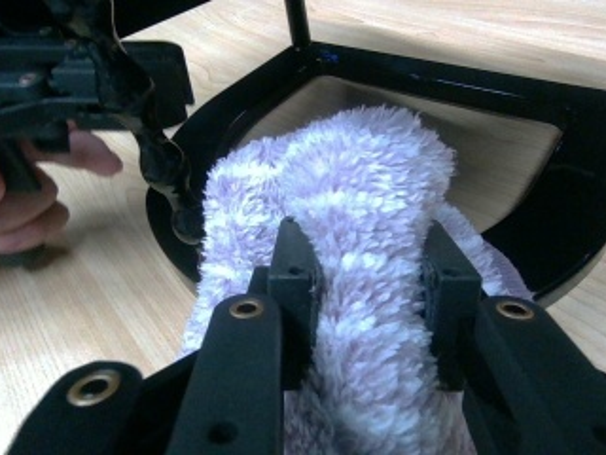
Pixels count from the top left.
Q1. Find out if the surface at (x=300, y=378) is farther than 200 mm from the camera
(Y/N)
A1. N

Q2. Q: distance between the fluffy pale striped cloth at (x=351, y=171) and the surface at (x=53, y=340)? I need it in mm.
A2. It's about 179 mm.

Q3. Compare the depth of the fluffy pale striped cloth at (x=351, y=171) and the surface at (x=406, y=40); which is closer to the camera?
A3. The nearer one is the fluffy pale striped cloth at (x=351, y=171).

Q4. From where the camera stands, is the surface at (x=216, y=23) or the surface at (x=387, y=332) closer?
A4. The surface at (x=387, y=332), I think.

